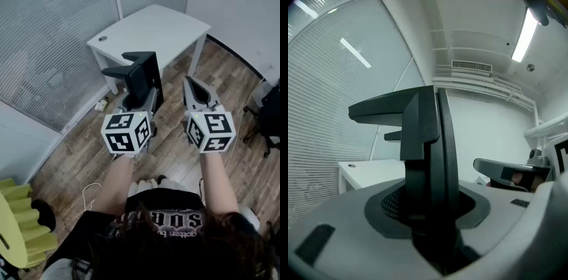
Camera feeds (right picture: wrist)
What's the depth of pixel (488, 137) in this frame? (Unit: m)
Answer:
1.717
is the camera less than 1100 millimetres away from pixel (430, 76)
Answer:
No.
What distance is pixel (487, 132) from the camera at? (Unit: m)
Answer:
1.741
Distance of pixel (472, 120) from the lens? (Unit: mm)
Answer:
1879
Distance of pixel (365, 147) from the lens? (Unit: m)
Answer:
0.720
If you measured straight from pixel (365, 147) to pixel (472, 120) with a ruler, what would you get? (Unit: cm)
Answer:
218.4
